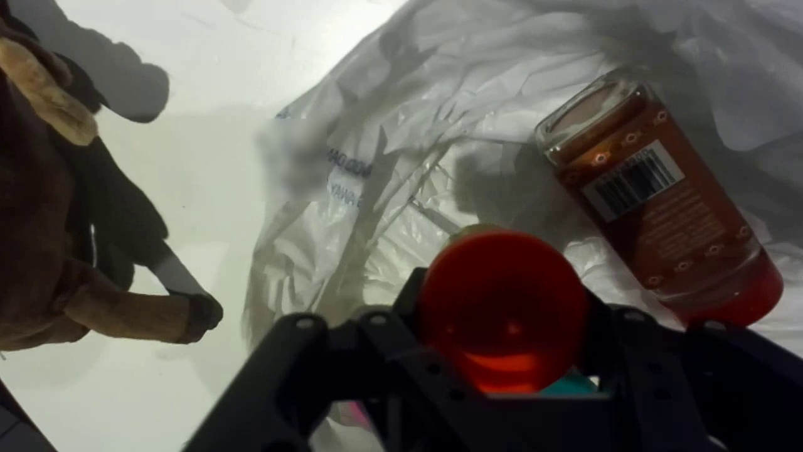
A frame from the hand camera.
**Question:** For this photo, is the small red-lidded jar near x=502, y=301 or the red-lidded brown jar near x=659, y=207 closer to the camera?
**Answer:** small red-lidded jar

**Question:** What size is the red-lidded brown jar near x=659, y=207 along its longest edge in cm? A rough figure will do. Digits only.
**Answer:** 11

